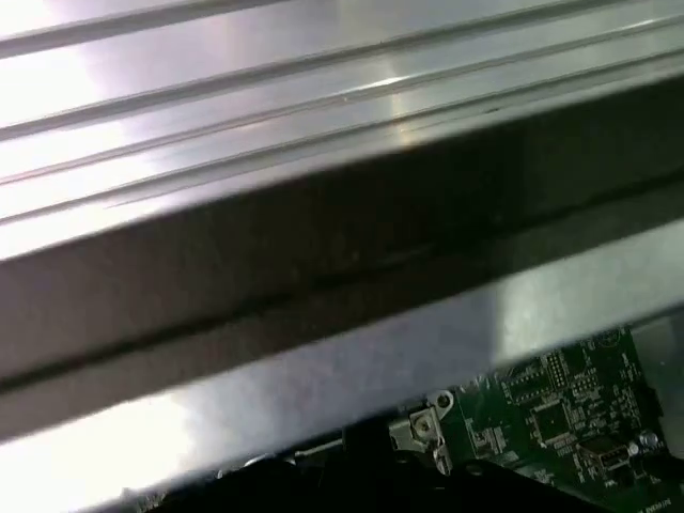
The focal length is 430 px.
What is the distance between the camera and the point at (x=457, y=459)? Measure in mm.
181 millimetres.
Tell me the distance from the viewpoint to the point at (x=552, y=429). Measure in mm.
188 millimetres.
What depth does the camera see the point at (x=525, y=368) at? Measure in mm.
189 millimetres.
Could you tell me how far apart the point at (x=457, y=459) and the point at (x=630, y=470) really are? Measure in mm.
83 millimetres.
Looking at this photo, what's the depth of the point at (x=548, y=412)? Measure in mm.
189 millimetres.
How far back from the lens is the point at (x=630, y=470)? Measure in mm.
191 millimetres.
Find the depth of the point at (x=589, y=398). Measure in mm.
191 millimetres.
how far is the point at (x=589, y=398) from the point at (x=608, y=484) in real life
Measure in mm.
39 millimetres.
